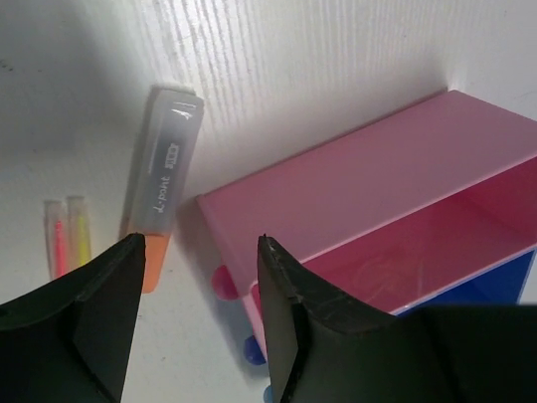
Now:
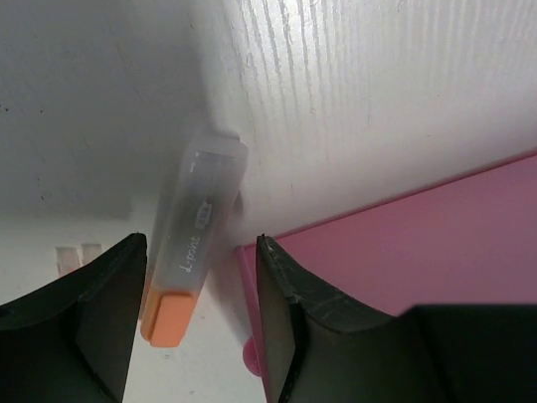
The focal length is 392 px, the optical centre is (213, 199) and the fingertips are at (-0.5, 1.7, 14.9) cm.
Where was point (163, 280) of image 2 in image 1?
[139, 222]
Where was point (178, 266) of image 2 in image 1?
[152, 207]
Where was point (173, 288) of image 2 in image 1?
[147, 230]
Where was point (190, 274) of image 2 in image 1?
[162, 214]
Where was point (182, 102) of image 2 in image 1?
[151, 63]
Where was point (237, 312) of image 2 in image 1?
[200, 263]
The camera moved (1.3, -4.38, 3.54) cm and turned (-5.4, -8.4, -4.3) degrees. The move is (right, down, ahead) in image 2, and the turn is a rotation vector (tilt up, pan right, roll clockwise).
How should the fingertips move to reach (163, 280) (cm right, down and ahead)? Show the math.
Match in image 1: (139, 222)
Lens distortion: small
With the camera's turn undone = (139, 222) rotated by (5.4, 8.4, 4.3) degrees = (197, 182)
Shift in y = 182 − 280 = -98 px
Pixels from centre = 182 − 199 = -17 px
Depth = (focal length × move down − pixels from centre × move ahead) / shift = (392 × (-4.38) − (-17) × 3.54) / (-98) = (-1716.96 − (-60.18)) / (-98) = -1656.78 / (-98) = 16.9 cm
Right of the camera = (x − centre x) × depth / focal length = (163 − 213) × 16.9 / 392 = -2.2 cm
Down from the camera = (y − centre y) × depth / focal length = (280 − 199) × 16.9 / 392 = 3.5 cm
Offset = (right, down, depth) − fingertips = (-2.2, 3.5, 16.9) − (-0.5, 1.7, 14.9) = (-1.7, 1.8, 2.0) cm
Would the fingertips close on that exact spot? no
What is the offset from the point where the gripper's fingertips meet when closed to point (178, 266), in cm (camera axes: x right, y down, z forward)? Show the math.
Match in image 1: (152, 207)
Lens distortion: small
With the camera's turn undone = (152, 207) rotated by (5.4, 8.4, 4.3) degrees = (211, 168)
Shift in y = 168 − 266 = -98 px
Pixels from centre = 168 − 199 = -31 px
Depth = (focal length × move down − pixels from centre × move ahead) / shift = (392 × (-4.38) − (-31) × 3.54) / (-98) = (-1716.96 − (-109.74)) / (-98) = -1607.22 / (-98) = 16.4 cm
Right of the camera = (x − centre x) × depth / focal length = (178 − 213) × 16.4 / 392 = -1.5 cm
Down from the camera = (y − centre y) × depth / focal length = (266 − 199) × 16.4 / 392 = 2.8 cm
Offset = (right, down, depth) − fingertips = (-1.5, 2.8, 16.4) − (-0.5, 1.7, 14.9) = (-1.0, 1.1, 1.5) cm
Would the fingertips close on that exact spot? no
